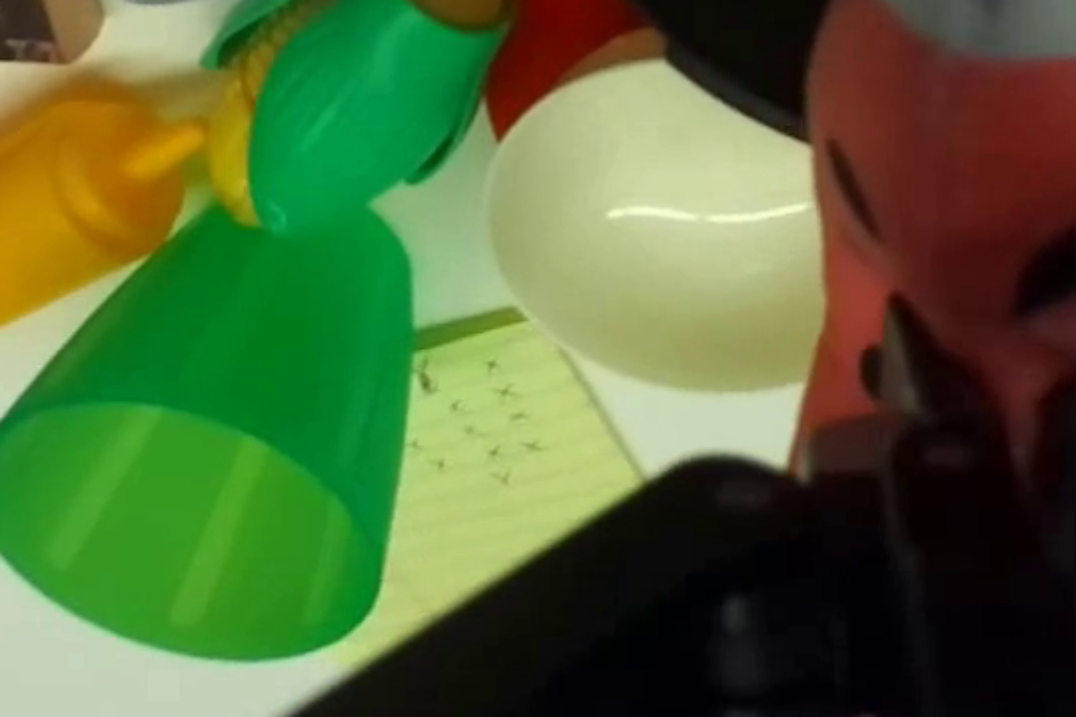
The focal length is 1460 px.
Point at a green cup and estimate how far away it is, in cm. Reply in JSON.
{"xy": [188, 458], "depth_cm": 32.3}
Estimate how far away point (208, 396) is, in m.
0.259
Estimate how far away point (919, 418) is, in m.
0.138
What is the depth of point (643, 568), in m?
0.110
